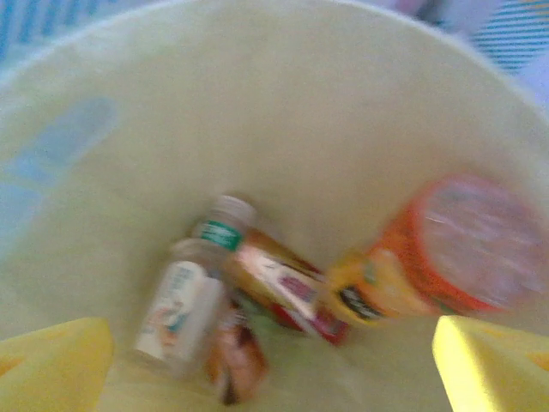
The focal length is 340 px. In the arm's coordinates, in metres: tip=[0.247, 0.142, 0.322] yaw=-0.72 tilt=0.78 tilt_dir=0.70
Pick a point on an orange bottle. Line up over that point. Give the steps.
Orange bottle: at (429, 265)
Where the gripper would land: (235, 322)
Error right in the image ≈ 0.071 m
Error up in the image ≈ 0.024 m
Image right, in the arm's axes = (cos(yaw), sin(yaw)) = (cos(-0.72), sin(-0.72)) = (0.752, -0.659)
Image up, in the arm's axes = (-sin(yaw), cos(yaw)) = (0.659, 0.752)
Move = error right × image right + error up × image up = 0.071 × (0.752, -0.659) + 0.024 × (0.659, 0.752) = (0.069, -0.029) m
Goal = tip + move = (0.247, 0.142) + (0.069, -0.029) = (0.316, 0.113) m
Length of the move = √(0.069² + (-0.029)²) = 0.075 m
Lined up before moving (within 0.02 m)? 0.075 ≥ 0.02, so no
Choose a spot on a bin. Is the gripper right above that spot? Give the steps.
Bin: at (257, 103)
Where the gripper would land: (235, 322)
Error right in the image ≈ 0.003 m
Error up in the image ≈ 0.118 m
Image right, in the arm's axes = (cos(yaw), sin(yaw)) = (cos(-0.72), sin(-0.72)) = (0.752, -0.659)
Image up, in the arm's axes = (-sin(yaw), cos(yaw)) = (0.659, 0.752)
Move = error right × image right + error up × image up = 0.003 × (0.752, -0.659) + 0.118 × (0.659, 0.752) = (0.080, 0.087) m
Goal = tip + move = (0.247, 0.142) + (0.080, 0.087) = (0.327, 0.229) m
Length of the move = √(0.080² + 0.087²) = 0.118 m
Lined up (within 0.02 m)? 0.118 ≥ 0.02, so no
